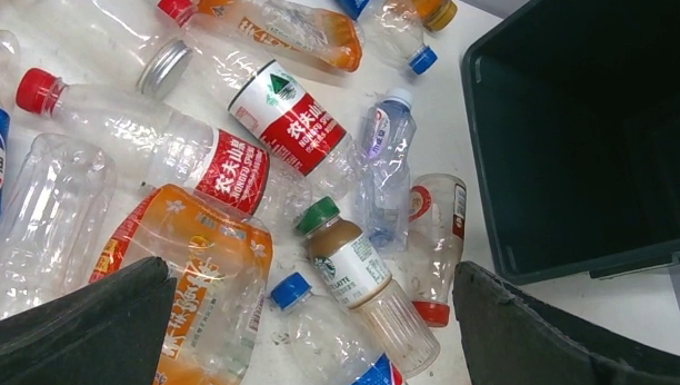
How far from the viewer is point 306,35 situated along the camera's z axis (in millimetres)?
471

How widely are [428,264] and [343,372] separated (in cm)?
14.1

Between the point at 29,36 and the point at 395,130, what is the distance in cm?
33.5

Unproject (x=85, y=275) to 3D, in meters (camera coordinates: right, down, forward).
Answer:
(-0.175, 0.057, 0.321)

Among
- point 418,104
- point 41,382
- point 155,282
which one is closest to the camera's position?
point 41,382

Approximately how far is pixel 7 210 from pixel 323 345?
24.3 cm

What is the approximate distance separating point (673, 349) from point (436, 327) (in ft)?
1.395

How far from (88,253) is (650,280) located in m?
0.735

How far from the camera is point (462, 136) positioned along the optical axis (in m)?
0.603

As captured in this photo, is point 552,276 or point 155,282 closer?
point 155,282

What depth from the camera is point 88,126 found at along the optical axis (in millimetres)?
346

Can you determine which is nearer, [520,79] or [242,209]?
[242,209]

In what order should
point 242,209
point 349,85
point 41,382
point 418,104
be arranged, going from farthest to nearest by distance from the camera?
point 418,104 > point 349,85 > point 242,209 > point 41,382

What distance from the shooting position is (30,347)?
0.078m

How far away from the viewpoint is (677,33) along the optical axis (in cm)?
59.1

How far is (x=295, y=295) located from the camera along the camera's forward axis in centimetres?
38.2

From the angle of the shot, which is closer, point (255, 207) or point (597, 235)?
point (255, 207)

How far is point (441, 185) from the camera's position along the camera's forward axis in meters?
0.478

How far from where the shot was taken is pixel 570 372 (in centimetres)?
7.6

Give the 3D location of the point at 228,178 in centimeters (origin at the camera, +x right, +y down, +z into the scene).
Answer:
(-8.6, -1.1, 37.0)

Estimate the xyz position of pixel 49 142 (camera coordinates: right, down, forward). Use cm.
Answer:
(-18.7, -3.2, 30.3)

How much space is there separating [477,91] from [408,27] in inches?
5.16

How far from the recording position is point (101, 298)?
0.339 ft
